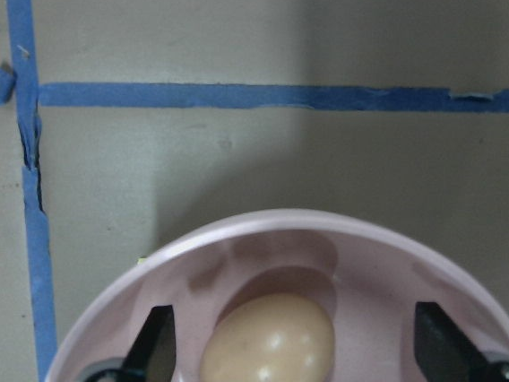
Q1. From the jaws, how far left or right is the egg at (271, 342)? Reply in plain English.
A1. Approximately 0.8 cm to the left.

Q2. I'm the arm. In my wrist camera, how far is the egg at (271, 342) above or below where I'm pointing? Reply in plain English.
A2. Go 0.3 cm down.

